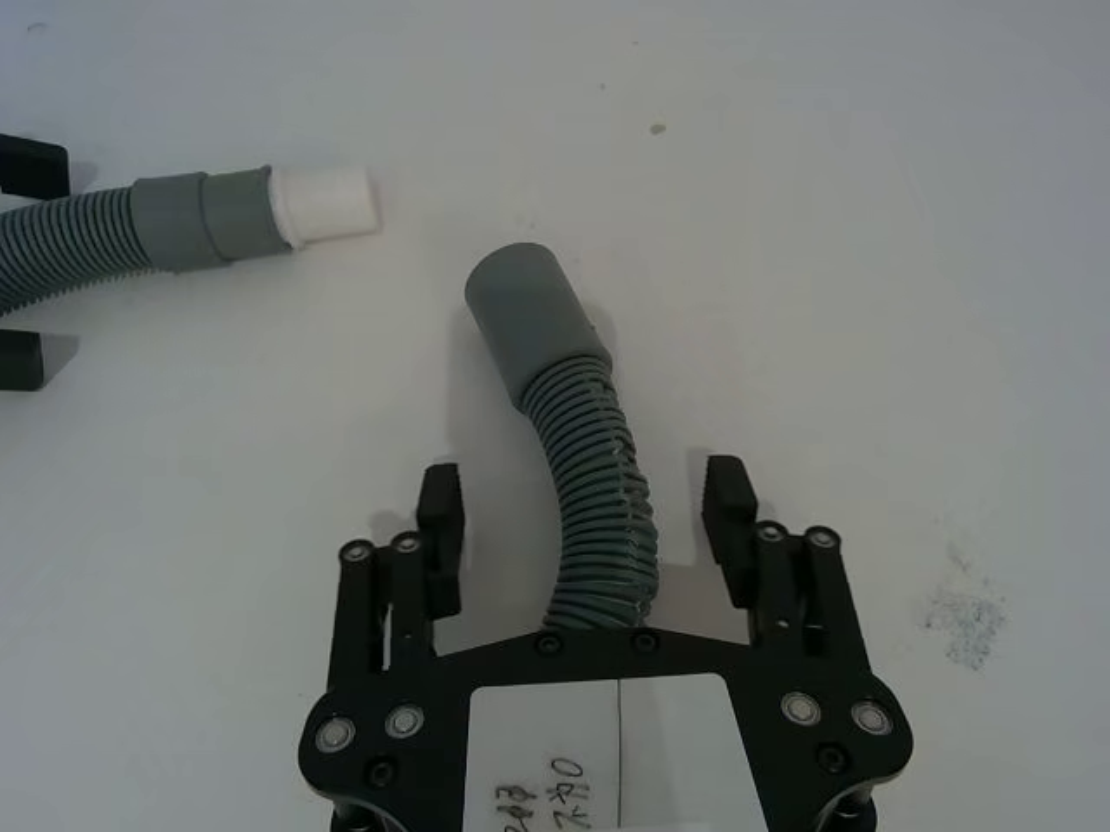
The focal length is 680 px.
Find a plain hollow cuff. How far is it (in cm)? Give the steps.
Position in the image: (522, 312)
Edge pixels: (497, 252), (553, 363)
Size in the image = √((553 − 497)² + (363 − 252)²) = 124 px
Actual size ≈ 3.3 cm
Distance from the camera = focal length × actual size ÷ size in the image = 680 × 3.3 ÷ 124 = 18.1 cm
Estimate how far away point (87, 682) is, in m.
0.158
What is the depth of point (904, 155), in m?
0.213
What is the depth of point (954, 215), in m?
0.204
